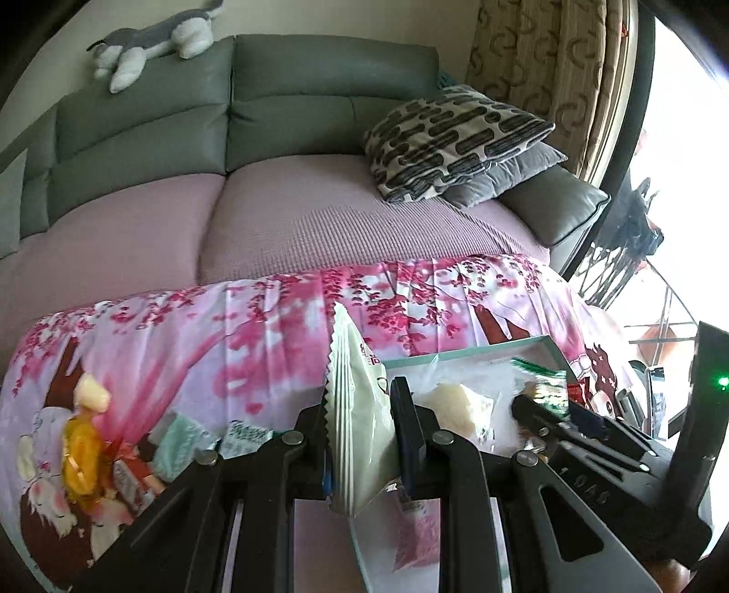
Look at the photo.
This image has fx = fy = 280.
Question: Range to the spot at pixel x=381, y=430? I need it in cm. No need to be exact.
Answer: 9cm.

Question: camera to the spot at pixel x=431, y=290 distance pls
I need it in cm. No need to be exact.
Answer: 38cm.

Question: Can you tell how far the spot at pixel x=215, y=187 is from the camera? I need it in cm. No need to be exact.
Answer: 65cm.

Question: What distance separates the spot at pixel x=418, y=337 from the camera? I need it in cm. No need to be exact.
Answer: 32cm.

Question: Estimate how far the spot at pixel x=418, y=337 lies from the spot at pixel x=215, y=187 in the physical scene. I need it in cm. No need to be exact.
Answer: 70cm.

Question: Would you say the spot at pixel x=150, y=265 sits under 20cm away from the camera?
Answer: No.

